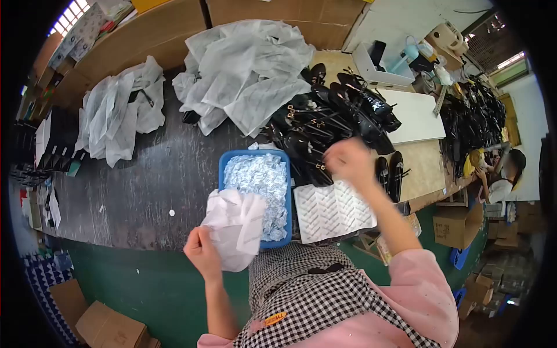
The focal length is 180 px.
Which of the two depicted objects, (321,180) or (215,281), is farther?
(321,180)

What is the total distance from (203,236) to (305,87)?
57.7cm

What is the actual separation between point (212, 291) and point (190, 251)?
0.100 metres

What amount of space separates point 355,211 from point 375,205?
0.342m

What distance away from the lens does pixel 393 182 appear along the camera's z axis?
66.1 cm

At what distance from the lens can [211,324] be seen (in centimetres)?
27.9

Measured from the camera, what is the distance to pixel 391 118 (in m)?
0.528

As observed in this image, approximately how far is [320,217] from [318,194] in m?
0.086

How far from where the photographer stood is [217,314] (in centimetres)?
28.7

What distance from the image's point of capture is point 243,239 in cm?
31.9

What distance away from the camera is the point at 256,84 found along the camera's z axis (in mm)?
566

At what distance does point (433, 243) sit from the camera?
1548 millimetres

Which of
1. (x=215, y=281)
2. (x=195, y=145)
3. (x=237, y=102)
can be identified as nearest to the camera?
(x=215, y=281)

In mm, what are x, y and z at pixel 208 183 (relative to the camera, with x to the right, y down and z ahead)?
(-284, 20, 649)

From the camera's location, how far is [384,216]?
1.089 ft

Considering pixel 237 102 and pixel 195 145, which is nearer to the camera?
pixel 237 102

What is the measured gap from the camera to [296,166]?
638 mm

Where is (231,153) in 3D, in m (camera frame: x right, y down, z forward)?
(-0.173, -0.086, 0.592)

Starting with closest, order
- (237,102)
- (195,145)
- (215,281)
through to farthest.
(215,281), (237,102), (195,145)

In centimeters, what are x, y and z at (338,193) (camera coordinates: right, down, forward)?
(21.4, 5.8, 65.0)

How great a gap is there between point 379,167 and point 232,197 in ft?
2.000

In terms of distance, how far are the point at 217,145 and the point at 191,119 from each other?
164 millimetres
